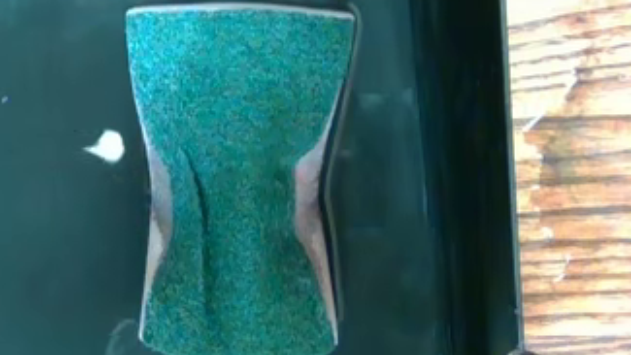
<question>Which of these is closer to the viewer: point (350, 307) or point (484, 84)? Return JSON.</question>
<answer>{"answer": "point (484, 84)"}</answer>
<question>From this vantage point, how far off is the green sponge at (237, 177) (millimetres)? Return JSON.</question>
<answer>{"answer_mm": 154}</answer>
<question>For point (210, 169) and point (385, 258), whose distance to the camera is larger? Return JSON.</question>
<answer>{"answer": "point (385, 258)"}</answer>
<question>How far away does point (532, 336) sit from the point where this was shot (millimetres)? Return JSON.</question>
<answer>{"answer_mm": 206}</answer>
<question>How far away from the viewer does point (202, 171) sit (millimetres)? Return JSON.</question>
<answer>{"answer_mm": 153}</answer>
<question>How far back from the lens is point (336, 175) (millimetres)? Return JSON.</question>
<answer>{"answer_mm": 186}</answer>
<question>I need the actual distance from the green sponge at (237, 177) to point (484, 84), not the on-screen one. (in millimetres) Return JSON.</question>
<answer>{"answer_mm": 61}</answer>
